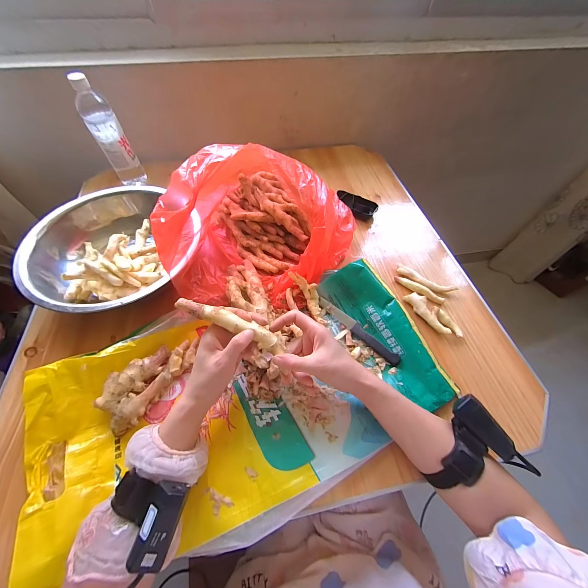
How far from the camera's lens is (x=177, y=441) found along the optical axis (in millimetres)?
299

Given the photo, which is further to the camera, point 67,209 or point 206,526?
point 67,209

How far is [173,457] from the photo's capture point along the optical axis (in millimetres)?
285

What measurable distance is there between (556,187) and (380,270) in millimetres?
1294

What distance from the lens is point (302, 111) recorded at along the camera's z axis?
716 millimetres

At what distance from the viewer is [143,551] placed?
234 millimetres

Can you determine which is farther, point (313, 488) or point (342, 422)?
point (342, 422)

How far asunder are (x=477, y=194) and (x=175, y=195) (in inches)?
66.92

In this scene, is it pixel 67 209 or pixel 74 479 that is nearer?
pixel 74 479

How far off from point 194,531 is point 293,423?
16.3cm

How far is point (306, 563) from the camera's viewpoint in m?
0.392

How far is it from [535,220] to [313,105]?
1339 mm

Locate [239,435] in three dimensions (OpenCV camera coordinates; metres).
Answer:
(-0.076, 0.196, 0.345)

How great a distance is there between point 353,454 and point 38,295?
531 mm

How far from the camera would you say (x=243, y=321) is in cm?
33.8

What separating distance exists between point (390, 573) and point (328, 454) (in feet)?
0.614

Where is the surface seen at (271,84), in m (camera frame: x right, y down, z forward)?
(-0.058, -0.552, 0.658)

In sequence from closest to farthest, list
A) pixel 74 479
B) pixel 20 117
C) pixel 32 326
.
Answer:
pixel 74 479
pixel 32 326
pixel 20 117

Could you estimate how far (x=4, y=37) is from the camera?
0.556 meters

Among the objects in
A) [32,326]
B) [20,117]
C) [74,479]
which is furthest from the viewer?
[20,117]

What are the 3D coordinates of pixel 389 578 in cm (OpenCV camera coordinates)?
(12.8, 38.3, 33.6)

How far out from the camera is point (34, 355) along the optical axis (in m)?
0.417

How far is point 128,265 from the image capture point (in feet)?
1.386
